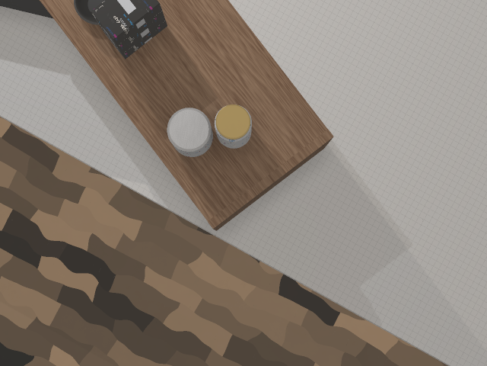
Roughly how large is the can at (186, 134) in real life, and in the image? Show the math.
Physical size ≈ 7.2 cm
Opposite edges: (173, 143), (209, 119)
Size in the image = √((209 - 173)² + (143 - 119)²) = 43 px
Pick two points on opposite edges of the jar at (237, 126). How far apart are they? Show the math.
Physical size ≈ 6.0 cm
Opposite edges: (214, 126), (251, 126)
Size in the image = 251 - 214 = 37 px
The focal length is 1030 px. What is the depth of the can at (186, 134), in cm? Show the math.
Depth = focal length · physical size / size in the image = 1030 · 7.2 / 43 = 172.5 cm
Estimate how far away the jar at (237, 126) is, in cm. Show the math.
Depth = focal length · physical size / size in the image = 1030 · 6.0 / 37 = 167.0 cm
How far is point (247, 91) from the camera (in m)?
1.833
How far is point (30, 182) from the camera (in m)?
2.935
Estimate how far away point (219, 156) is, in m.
1.826
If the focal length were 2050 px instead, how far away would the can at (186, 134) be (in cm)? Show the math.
Depth = focal length · physical size / size in the image = 2050 · 7.2 / 43 = 343.3 cm
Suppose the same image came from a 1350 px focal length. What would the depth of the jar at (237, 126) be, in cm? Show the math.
Depth = focal length · physical size / size in the image = 1350 · 6.0 / 37 = 218.9 cm
